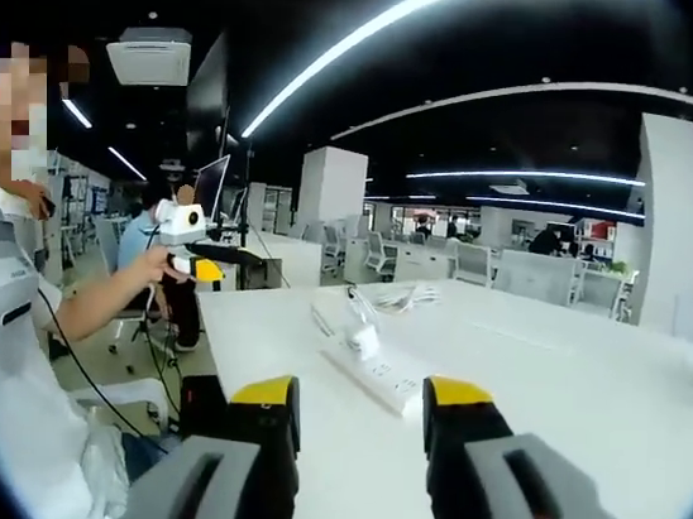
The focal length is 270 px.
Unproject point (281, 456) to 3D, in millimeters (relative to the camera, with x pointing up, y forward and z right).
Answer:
(-59, 63, -21)

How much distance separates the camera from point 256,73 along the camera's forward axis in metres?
2.692

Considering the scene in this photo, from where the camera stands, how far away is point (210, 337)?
426mm

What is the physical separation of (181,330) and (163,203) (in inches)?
60.47

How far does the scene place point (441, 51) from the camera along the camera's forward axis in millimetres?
1972

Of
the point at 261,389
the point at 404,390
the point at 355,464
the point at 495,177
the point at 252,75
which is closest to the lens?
the point at 261,389

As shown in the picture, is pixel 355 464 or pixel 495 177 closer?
pixel 355 464

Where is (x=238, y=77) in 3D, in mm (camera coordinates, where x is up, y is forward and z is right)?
(2434, 2746, -1484)

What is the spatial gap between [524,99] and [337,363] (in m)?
3.566

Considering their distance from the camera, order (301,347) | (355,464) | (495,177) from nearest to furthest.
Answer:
(355,464)
(301,347)
(495,177)

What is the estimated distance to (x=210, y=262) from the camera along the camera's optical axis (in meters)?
0.372

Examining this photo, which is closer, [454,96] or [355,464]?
[355,464]

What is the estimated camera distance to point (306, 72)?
2328 mm

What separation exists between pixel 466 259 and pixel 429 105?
83.13 inches

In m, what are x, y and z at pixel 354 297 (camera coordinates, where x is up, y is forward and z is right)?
(-0.054, 0.378, 0.012)

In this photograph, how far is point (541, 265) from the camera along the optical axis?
1148 millimetres

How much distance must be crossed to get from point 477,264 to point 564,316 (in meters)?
1.990

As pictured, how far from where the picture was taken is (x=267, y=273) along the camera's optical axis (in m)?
2.585

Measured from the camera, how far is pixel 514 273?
127.1 cm

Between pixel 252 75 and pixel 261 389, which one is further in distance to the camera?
pixel 252 75

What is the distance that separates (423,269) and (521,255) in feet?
5.948

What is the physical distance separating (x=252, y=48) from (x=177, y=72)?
2.881ft

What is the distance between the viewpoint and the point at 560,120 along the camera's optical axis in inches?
91.04
